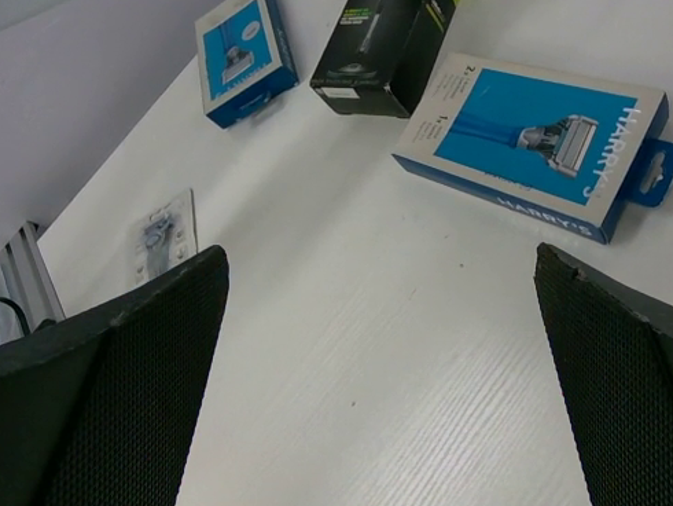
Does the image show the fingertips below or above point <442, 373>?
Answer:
The fingertips appear above point <442, 373> in the image.
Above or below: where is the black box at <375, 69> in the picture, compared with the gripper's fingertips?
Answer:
In the picture, the black box at <375, 69> is above the gripper's fingertips.
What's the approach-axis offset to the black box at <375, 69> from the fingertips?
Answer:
The black box at <375, 69>: 32.0 centimetres.
